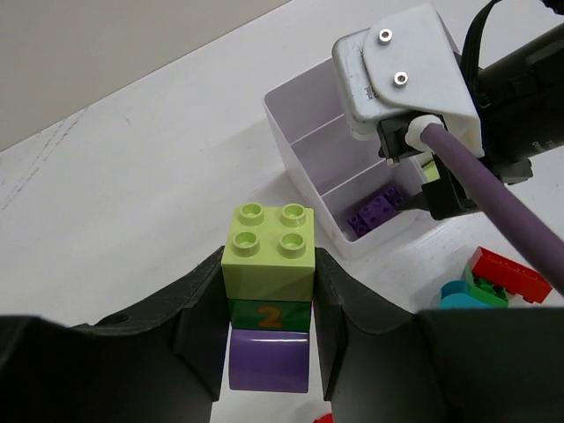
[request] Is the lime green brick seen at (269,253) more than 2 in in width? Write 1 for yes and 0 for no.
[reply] 0
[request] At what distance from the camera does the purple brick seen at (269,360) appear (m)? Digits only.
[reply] 0.129
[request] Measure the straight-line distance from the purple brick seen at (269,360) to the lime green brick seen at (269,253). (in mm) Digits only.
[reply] 43
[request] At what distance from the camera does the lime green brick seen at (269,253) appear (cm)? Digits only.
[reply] 11.8
